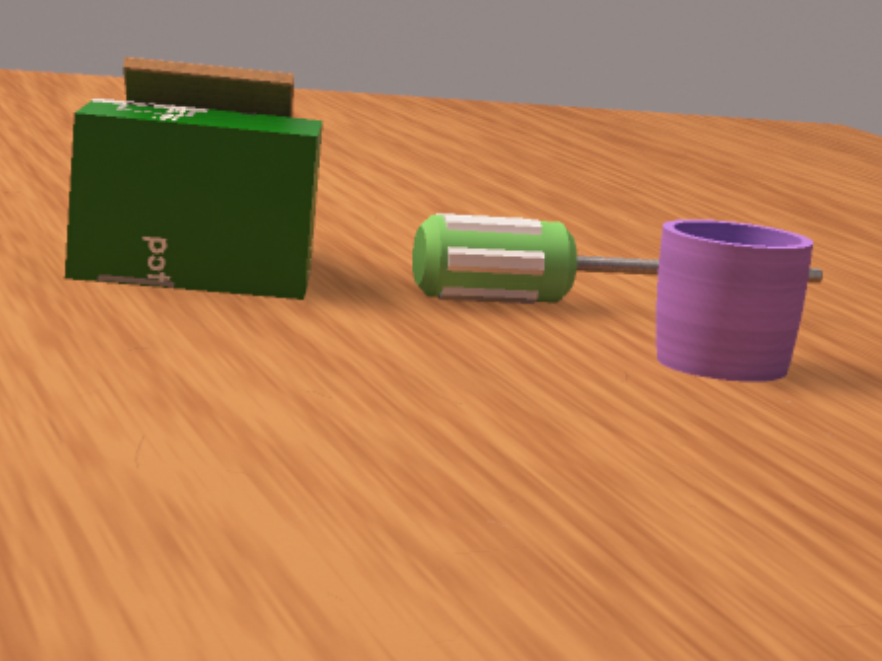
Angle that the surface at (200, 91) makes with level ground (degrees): 41
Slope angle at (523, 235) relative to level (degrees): 53
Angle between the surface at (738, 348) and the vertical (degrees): 7
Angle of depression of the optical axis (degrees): 12
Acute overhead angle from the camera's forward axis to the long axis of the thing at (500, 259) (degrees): 76
